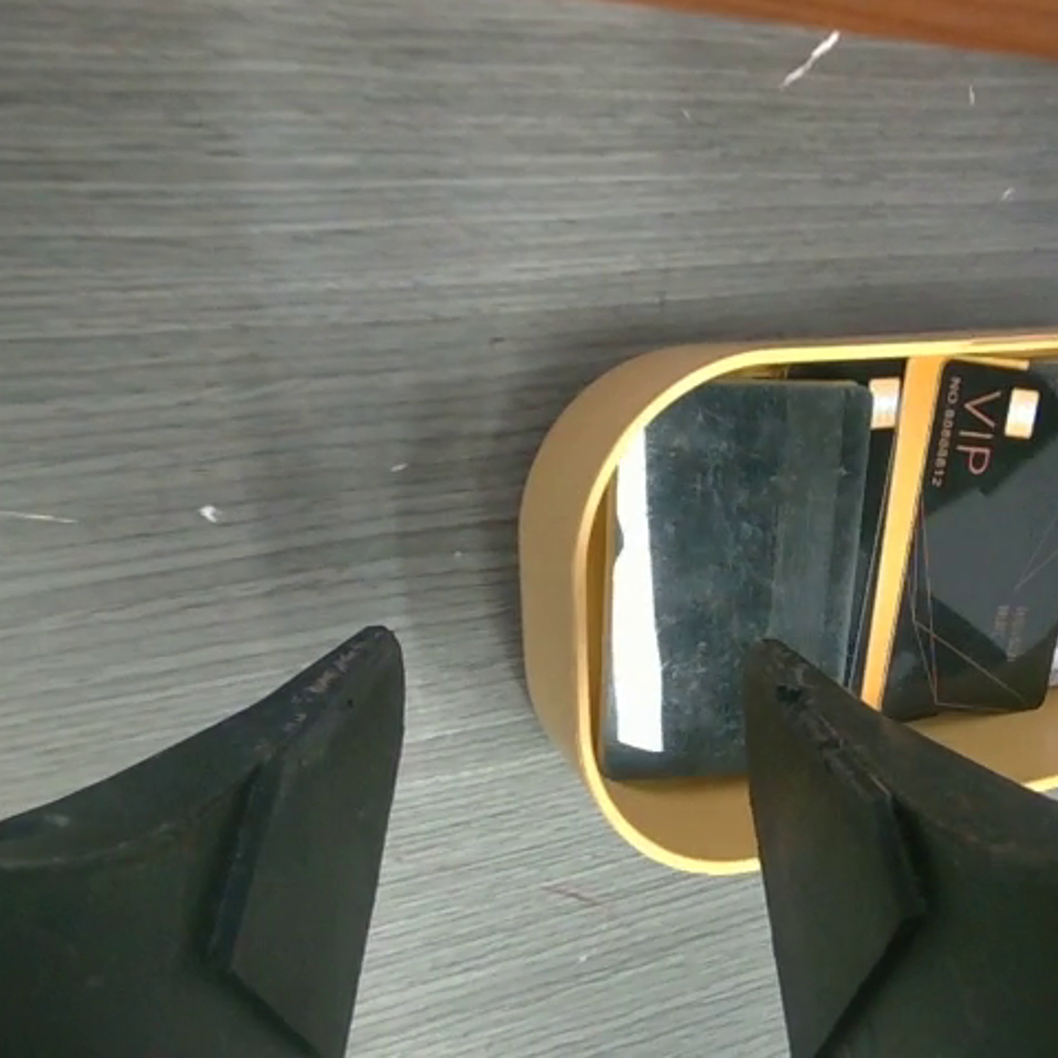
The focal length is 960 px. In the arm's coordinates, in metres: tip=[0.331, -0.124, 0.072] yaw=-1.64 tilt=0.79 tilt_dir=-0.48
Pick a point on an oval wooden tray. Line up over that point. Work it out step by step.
Oval wooden tray: pixel (558, 552)
Spot straight below the gripper: (474, 580)
Offset right in the image ≈ 0.005 m
Offset up in the image ≈ 0.012 m
Image right, in the arm's axes = (cos(yaw), sin(yaw)) = (cos(-1.64), sin(-1.64)) = (-0.069, -0.998)
Image up, in the arm's axes = (-sin(yaw), cos(yaw)) = (0.998, -0.069)
Move = offset right × image right + offset up × image up = 0.005 × (-0.069, -0.998) + 0.012 × (0.998, -0.069) = (0.012, -0.006) m
Target = tip + move = (0.331, -0.124) + (0.012, -0.006) = (0.343, -0.130) m
Distance to move = √(0.012² + (-0.006)²) = 0.013 m
Lined up already (within 0.02 m)? 0.013 < 0.02, so yes
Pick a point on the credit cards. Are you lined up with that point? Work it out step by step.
Credit cards: pixel (995, 530)
Spot straight below the gripper: (474, 580)
Offset right in the image ≈ 0.125 m
Offset up in the image ≈ 0.007 m
Image right, in the arm's axes = (cos(yaw), sin(yaw)) = (cos(-1.64), sin(-1.64)) = (-0.069, -0.998)
Image up, in the arm's axes = (-sin(yaw), cos(yaw)) = (0.998, -0.069)
Move = offset right × image right + offset up × image up = 0.125 × (-0.069, -0.998) + 0.007 × (0.998, -0.069) = (-0.002, -0.125) m
Target = tip + move = (0.331, -0.124) + (-0.002, -0.125) = (0.329, -0.249) m
Distance to move = √((-0.002)² + (-0.125)²) = 0.125 m
Lined up (within 0.02 m)? 0.125 ≥ 0.02, so no
